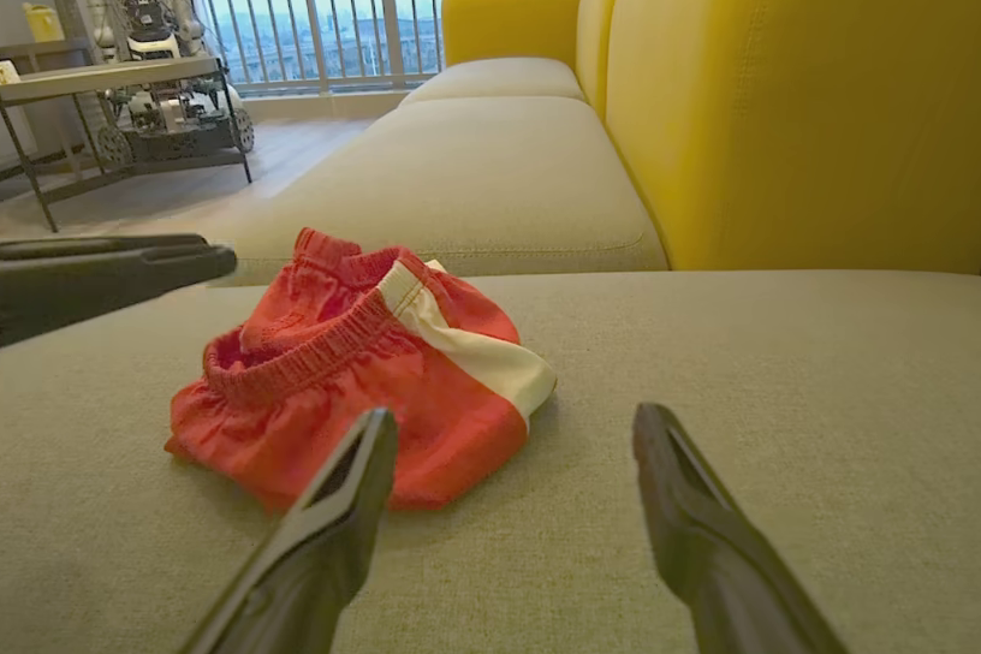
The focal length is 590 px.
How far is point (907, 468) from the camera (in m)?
0.276
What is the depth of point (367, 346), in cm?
26.5
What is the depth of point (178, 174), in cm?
260.9
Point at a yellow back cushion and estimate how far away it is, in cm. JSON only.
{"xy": [815, 71], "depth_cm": 52.8}
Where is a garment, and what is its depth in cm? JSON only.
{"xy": [358, 361], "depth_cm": 26.2}
